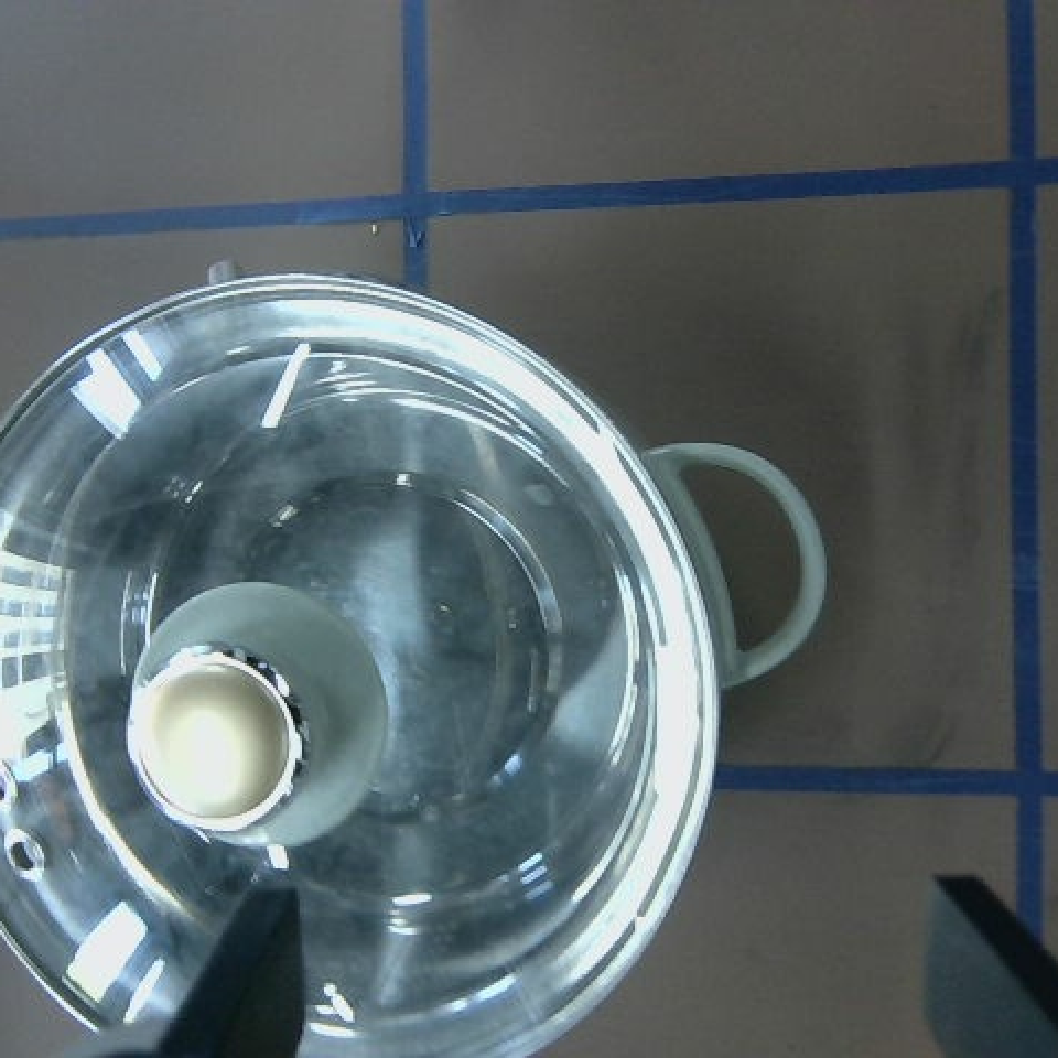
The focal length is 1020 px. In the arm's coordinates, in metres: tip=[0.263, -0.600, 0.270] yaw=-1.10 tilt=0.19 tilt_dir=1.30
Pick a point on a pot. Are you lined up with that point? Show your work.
Pot: at (430, 585)
Spot straight below the gripper: (638, 741)
Error right in the picture ≈ -0.082 m
Error up in the picture ≈ 0.045 m
Picture right, in the arm's axes = (cos(yaw), sin(yaw)) = (cos(-1.10), sin(-1.10)) = (0.454, -0.891)
Picture up, in the arm's axes = (-sin(yaw), cos(yaw)) = (0.891, 0.454)
Move = error right × picture right + error up × picture up = -0.082 × (0.454, -0.891) + 0.045 × (0.891, 0.454) = (0.003, 0.093) m
Target = tip + move = (0.263, -0.600) + (0.003, 0.093) = (0.266, -0.507) m
Distance to move = √(0.003² + 0.093²) = 0.093 m
Lined up (within 0.02 m)? 0.093 ≥ 0.02, so no
